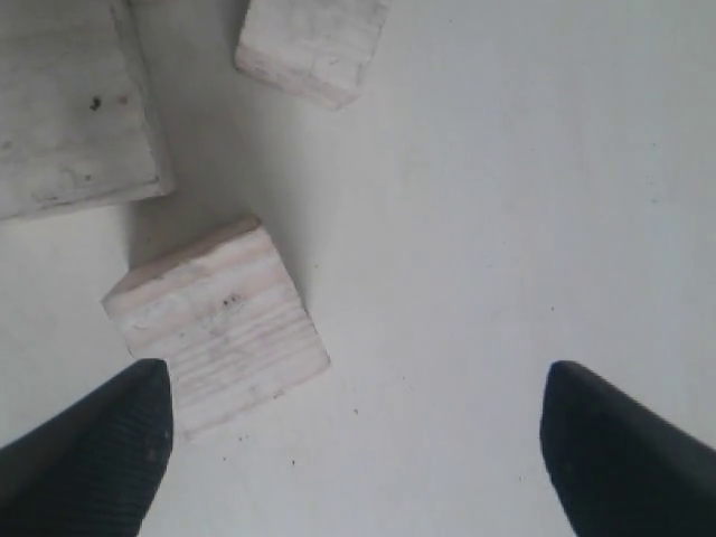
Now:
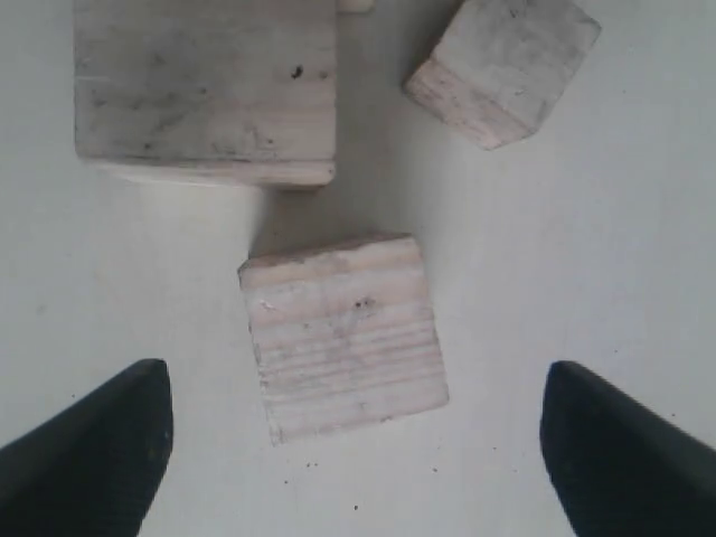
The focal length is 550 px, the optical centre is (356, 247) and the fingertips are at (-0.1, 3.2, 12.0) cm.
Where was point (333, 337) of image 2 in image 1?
[211, 338]
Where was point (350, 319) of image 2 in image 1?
[222, 317]
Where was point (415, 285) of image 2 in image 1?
[274, 271]
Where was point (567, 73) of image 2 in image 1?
[374, 31]
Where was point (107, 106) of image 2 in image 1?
out of view
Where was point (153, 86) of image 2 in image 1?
out of view
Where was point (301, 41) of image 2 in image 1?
[90, 71]
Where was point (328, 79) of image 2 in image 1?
[129, 104]
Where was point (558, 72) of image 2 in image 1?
[365, 32]
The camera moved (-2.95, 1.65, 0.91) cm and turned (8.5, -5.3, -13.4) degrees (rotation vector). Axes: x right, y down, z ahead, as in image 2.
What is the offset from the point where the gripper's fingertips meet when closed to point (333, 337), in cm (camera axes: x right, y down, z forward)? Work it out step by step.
Match in image 1: (211, 338)
Lens distortion: small
With the camera's turn undone = (211, 338) rotated by (-8.5, 5.3, 13.4) degrees = (234, 390)
Parallax in x = 234 − 333 = -99 px
Pixels from centre = 234 − 356 = -122 px
Depth = (focal length × move right − pixels from centre × move ahead) / parallax = (550 × (-2.95) − (-122) × 0.91) / (-99) = (-1622.5 − (-111.02)) / (-99) = -1511.48 / (-99) = 15.3 cm
Right of the camera = (x − centre x) × depth / focal length = (333 − 356) × 15.3 / 550 = -0.6 cm
Down from the camera = (y − centre y) × depth / focal length = (337 − 247) × 15.3 / 550 = 2.5 cm
From the fingertips = (right, down, depth) − fingertips = (-0.6, 2.5, 15.3) − (-0.1, 3.2, 12.0) = (-0.5, -0.7, 3.3) cm
Between the fingers? no
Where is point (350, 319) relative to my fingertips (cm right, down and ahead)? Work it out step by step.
Match in image 1: (222, 317)
Lens distortion: small
With the camera's turn undone = (222, 317) rotated by (-8.5, 5.3, 13.4) degrees = (250, 371)
Parallax in x = 250 − 350 = -100 px
Pixels from centre = 250 − 356 = -106 px
Depth = (focal length × move right − pixels from centre × move ahead) / parallax = (550 × (-2.95) − (-106) × 0.91) / (-100) = (-1622.5 − (-96.46)) / (-100) = -1526.04 / (-100) = 15.3 cm
Right of the camera = (x − centre x) × depth / focal length = (350 − 356) × 15.3 / 550 = -0.2 cm
Down from the camera = (y − centre y) × depth / focal length = (319 − 247) × 15.3 / 550 = 2.0 cm
From the fingertips = (right, down, depth) − fingertips = (-0.2, 2.0, 15.3) − (-0.1, 3.2, 12.0) = (-0.1, -1.2, 3.3) cm
Between the fingers? no
